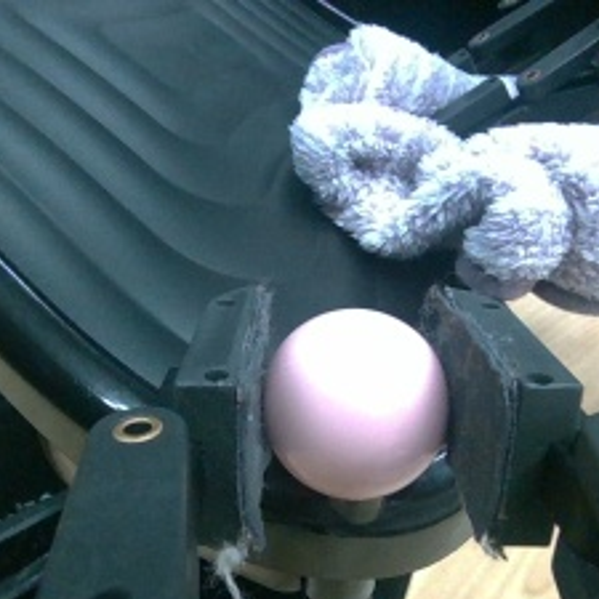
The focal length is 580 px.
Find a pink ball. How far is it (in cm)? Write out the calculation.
Location: (355, 392)
Edges: (355, 310), (355, 499)
Size in the image = 499 − 310 = 189 px
Actual size ≈ 3.0 cm
Depth = focal length × actual size ÷ size in the image = 580 × 3.0 ÷ 189 = 9.2 cm
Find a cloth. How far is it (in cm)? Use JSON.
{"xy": [544, 190], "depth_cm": 15.8}
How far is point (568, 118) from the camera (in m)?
0.170
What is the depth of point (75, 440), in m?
0.105
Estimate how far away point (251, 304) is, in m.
0.096
